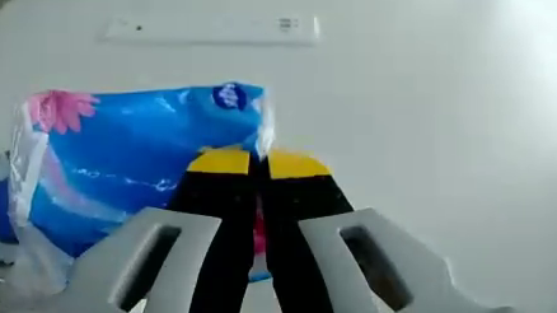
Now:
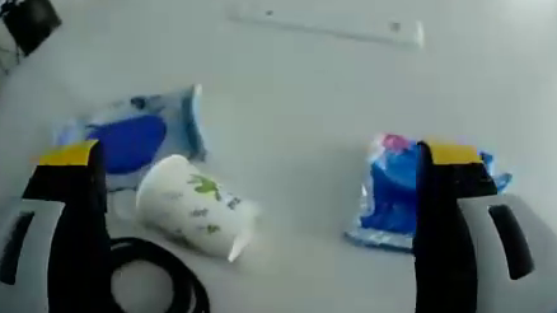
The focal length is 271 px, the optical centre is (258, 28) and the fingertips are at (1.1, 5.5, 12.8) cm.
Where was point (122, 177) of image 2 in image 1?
[17, 247]
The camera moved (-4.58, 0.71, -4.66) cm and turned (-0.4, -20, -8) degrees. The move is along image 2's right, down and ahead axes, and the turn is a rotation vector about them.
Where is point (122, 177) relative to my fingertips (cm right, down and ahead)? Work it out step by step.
In image 1: (17, 247)
Lens distortion: too large to triangulate
Depth ≈ 22.8 cm
Right of the camera ≈ -14.3 cm
Down from the camera ≈ 15.7 cm
Offset = (right, down, depth) - fingertips = (-14.3, 15.7, 22.8) - (1.1, 5.5, 12.8) = (-15.4, 10.2, 10.0) cm
Between the fingers? no
